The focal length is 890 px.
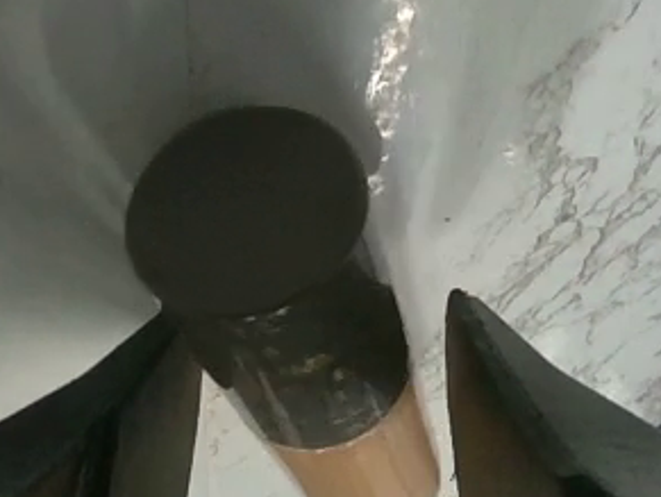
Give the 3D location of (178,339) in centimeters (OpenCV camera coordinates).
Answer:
(-2.2, 1.3, 12.7)

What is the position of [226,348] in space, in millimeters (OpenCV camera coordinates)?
(-13, 12, 111)

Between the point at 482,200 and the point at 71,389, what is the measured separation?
8.4 cm

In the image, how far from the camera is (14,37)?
9.3 centimetres

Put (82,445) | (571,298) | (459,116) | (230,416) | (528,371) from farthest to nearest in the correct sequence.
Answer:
1. (571,298)
2. (230,416)
3. (459,116)
4. (528,371)
5. (82,445)

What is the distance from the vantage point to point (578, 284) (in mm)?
209

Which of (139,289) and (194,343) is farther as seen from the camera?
(139,289)

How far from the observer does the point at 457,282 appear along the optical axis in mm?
182

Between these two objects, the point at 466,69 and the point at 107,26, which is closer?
the point at 107,26

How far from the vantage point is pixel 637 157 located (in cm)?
17.0

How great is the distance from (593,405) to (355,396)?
3.7cm

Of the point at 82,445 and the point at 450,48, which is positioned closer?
the point at 82,445

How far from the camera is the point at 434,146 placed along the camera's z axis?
0.140m

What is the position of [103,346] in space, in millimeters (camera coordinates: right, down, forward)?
(-38, 16, 148)

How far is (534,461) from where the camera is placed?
3.35 inches

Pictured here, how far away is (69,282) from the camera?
0.429 feet

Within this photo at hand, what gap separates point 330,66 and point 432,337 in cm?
9.6

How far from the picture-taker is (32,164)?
4.29 inches

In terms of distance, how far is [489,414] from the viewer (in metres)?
0.107

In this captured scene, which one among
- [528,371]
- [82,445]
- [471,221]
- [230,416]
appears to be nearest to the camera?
[82,445]

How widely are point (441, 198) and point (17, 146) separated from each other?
75 mm

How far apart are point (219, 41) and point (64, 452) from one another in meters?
0.050
